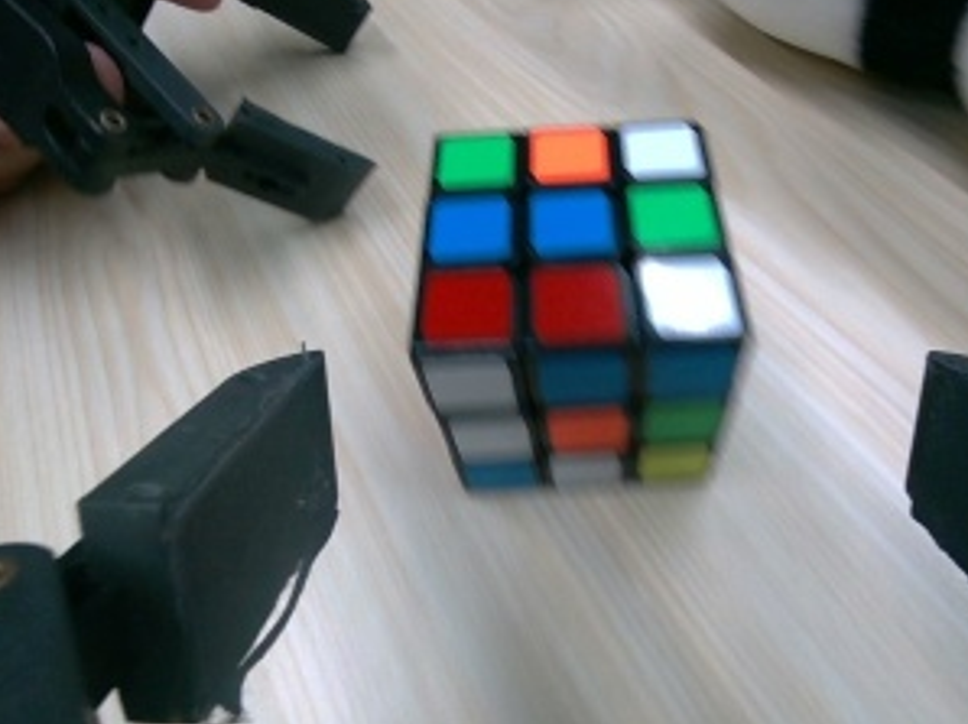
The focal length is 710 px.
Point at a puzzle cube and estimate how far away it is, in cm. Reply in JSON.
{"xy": [579, 310], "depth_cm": 12.0}
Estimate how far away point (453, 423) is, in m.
0.13
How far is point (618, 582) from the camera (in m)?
0.15
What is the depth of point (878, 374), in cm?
17.2
